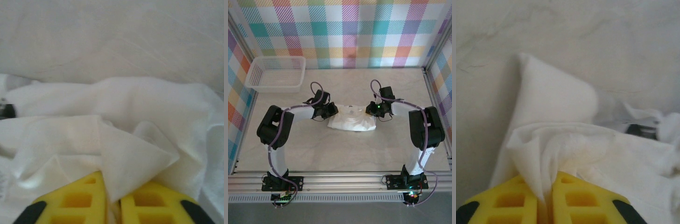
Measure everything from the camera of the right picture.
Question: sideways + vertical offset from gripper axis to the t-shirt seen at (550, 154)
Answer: 0.3 cm right, 1.6 cm up

